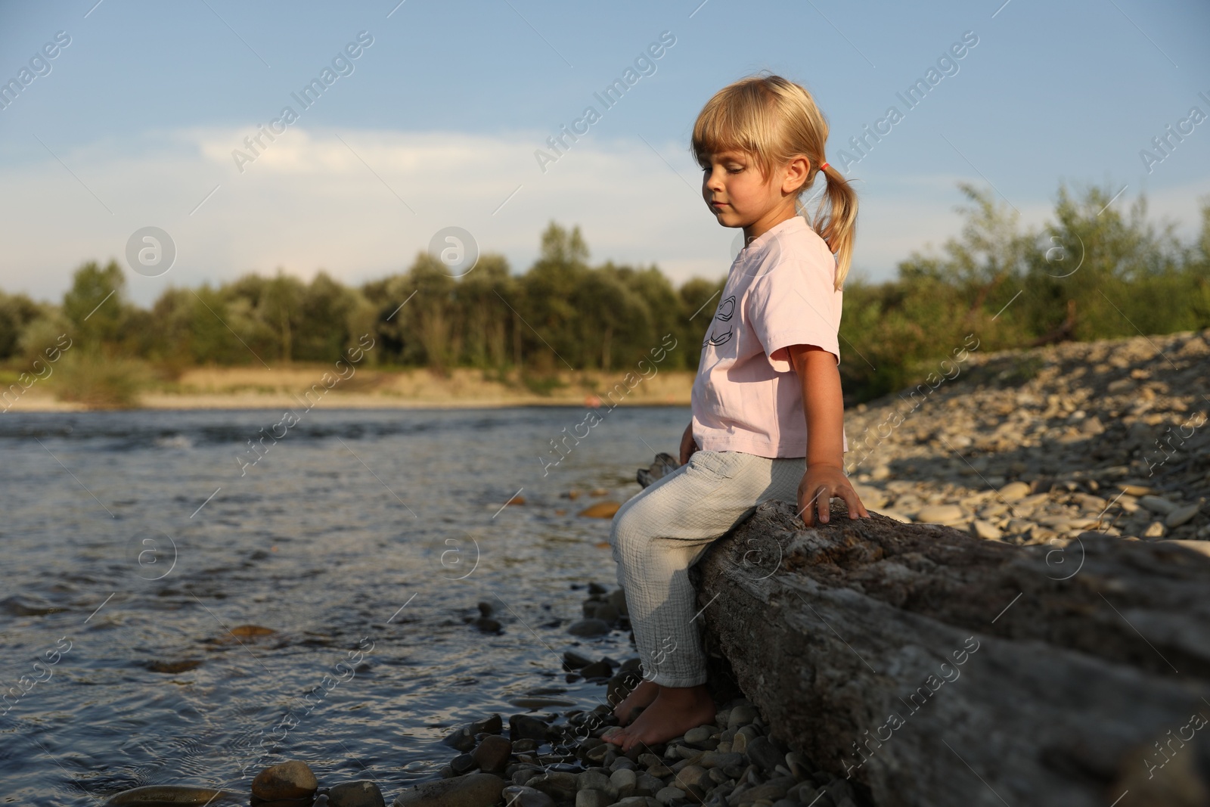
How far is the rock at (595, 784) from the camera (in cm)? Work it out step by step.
Endpoints: (578, 789), (617, 789)
Physical span ≈ 12.6 cm
Span in the image = 617 - 578 = 39 px
Focal length ≈ 830 px
Depth = focal length * physical span / span in the image = 830 * 12.6 / 39 = 268.2 cm
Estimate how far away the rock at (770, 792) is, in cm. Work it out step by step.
Endpoints: (737, 800), (797, 783)
Physical span ≈ 16.7 cm
Span in the image = sqrt((797 - 737)^2 + (800 - 783)^2) = 62 px
Depth = focal length * physical span / span in the image = 830 * 16.7 / 62 = 223.6 cm
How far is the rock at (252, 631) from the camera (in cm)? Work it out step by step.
Endpoints: (229, 633), (273, 629)
Physical span ≈ 24.6 cm
Span in the image = sqrt((273 - 229)^2 + (633 - 629)^2) = 44 px
Depth = focal length * physical span / span in the image = 830 * 24.6 / 44 = 464.0 cm
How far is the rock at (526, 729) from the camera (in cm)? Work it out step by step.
Endpoints: (509, 726), (548, 728)
Physical span ≈ 15.3 cm
Span in the image = sqrt((548 - 509)^2 + (728 - 726)^2) = 39 px
Depth = focal length * physical span / span in the image = 830 * 15.3 / 39 = 325.6 cm
